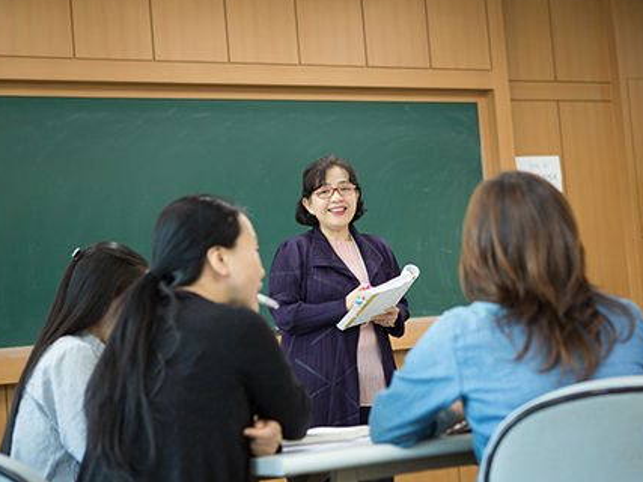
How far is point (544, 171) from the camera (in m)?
4.57
